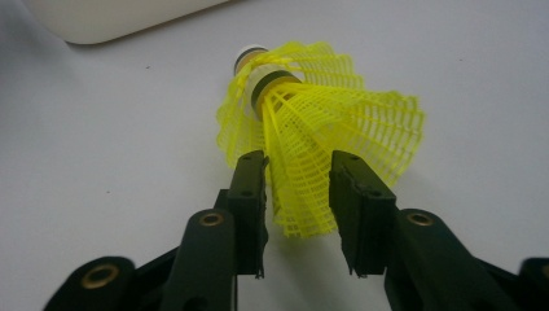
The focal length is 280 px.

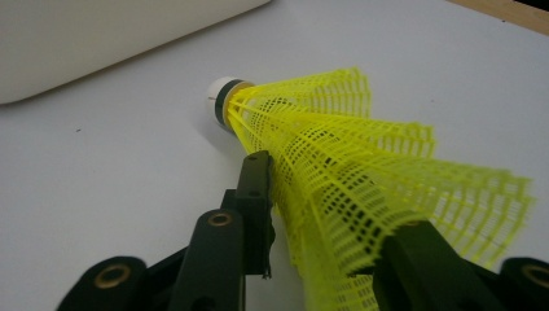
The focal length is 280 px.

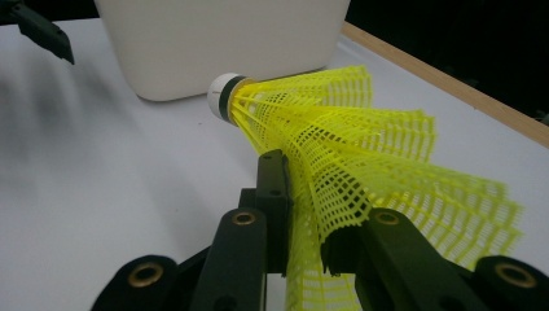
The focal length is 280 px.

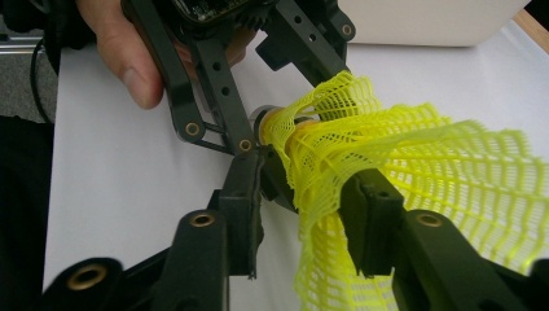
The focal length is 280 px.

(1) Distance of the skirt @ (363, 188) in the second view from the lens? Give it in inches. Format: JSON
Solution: {"value_in": 3.0}
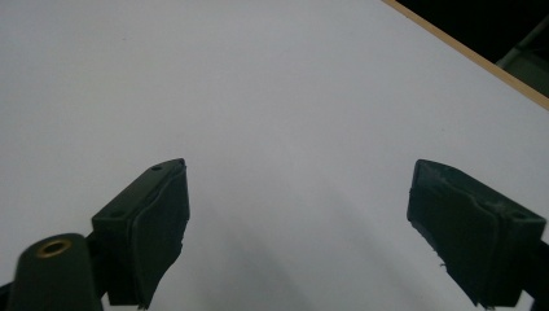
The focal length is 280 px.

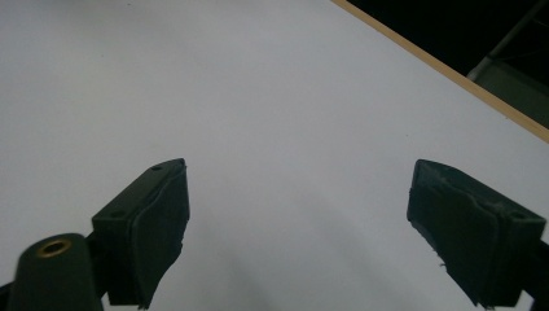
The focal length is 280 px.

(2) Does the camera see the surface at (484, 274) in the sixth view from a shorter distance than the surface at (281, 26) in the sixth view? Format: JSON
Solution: {"value": true}
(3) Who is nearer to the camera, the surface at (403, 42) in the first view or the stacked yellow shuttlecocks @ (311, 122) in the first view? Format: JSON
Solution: {"value": "stacked yellow shuttlecocks @ (311, 122) in the first view"}
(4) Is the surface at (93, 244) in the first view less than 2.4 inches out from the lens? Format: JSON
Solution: {"value": false}
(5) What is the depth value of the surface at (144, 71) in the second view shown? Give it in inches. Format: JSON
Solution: {"value_in": 7.4}
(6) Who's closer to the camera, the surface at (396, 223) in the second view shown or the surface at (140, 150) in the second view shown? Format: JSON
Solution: {"value": "surface at (396, 223) in the second view shown"}
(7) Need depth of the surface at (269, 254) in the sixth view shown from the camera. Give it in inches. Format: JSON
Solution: {"value_in": 6.0}
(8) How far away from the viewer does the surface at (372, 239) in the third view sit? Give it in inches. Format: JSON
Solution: {"value_in": 2.5}
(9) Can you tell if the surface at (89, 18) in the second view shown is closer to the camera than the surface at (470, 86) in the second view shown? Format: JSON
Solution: {"value": true}
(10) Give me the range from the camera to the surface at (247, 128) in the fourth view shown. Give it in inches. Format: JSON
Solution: {"value_in": 4.6}
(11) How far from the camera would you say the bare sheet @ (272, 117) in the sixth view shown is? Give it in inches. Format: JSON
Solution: {"value_in": 8.8}
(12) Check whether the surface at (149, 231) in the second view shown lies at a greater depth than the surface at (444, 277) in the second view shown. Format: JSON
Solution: {"value": true}
